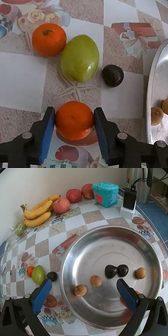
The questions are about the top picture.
How wide is the orange near column 74, row 119 where the fingers would close on it?
3.3cm

Any idea how far the orange near column 74, row 119 is from the green mango near column 80, row 58?
5.4cm

Measure how far the dark plum near column 112, row 75 and the counter near column 14, row 74 are from each other.
10.9cm

How far away does the counter near column 14, row 74 sit from the point where this was shot?
13.8cm

